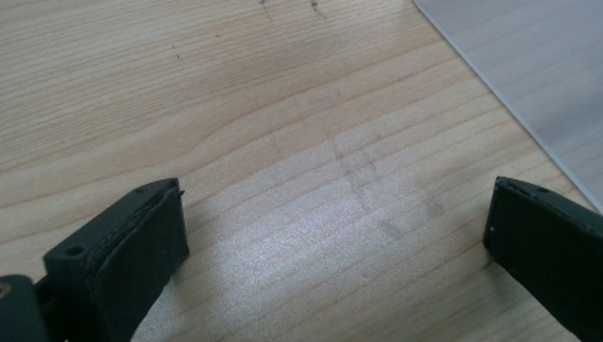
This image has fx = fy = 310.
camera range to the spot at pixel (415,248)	0.095 m.
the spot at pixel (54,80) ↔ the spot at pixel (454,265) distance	0.163 m.
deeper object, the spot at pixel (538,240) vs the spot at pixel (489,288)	The spot at pixel (489,288).
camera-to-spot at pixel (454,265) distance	0.093 m.
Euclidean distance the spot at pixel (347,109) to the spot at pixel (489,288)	0.074 m.
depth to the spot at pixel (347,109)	0.116 m.
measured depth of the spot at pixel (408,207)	0.101 m.
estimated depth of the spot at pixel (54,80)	0.123 m.
